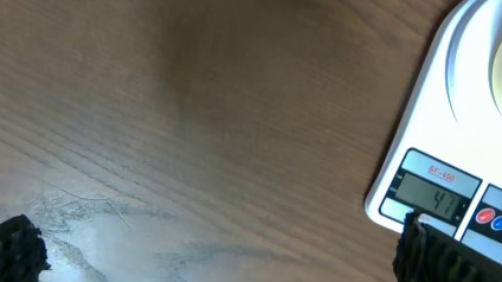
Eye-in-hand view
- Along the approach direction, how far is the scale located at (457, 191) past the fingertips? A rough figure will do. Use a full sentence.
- Projected onto the approach axis, the distance from the fingertips to the scale located at (457, 191) comes to 16 centimetres.
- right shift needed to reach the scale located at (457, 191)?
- Yes
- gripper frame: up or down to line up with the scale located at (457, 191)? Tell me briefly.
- Move down.
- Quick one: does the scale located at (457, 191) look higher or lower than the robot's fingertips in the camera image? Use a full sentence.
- The scale located at (457, 191) is higher in the camera image.
